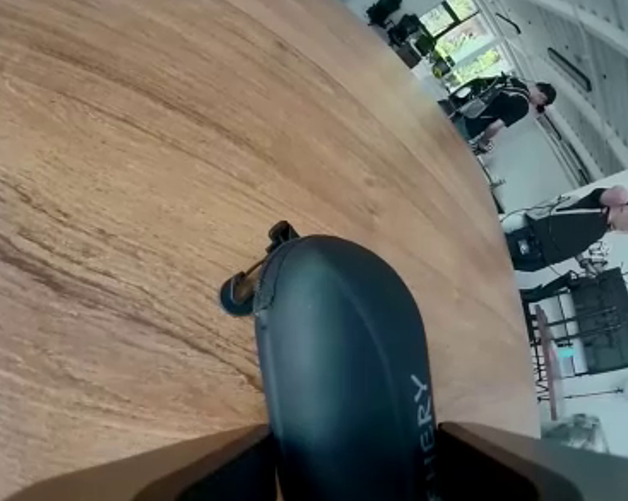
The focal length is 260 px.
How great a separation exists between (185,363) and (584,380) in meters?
3.805

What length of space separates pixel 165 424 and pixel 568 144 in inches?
214.36

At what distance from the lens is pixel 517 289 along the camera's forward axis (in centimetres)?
55.4

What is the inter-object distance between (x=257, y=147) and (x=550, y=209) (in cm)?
204.1

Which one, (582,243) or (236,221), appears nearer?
(236,221)

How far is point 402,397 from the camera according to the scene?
85mm

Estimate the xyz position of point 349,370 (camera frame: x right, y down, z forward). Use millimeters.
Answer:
(13, 44, 88)

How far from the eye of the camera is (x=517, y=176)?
3.555 m

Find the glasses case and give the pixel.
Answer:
(346, 418)

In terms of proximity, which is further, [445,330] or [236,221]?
[445,330]

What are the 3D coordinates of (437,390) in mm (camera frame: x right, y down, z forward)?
(101, 115, 179)

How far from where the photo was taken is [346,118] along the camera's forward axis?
254 mm

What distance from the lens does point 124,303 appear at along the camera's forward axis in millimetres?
86

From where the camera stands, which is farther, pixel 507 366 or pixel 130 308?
pixel 507 366

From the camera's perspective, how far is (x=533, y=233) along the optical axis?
4.557 feet

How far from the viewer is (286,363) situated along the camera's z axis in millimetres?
94

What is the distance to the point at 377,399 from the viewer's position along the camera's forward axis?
84mm
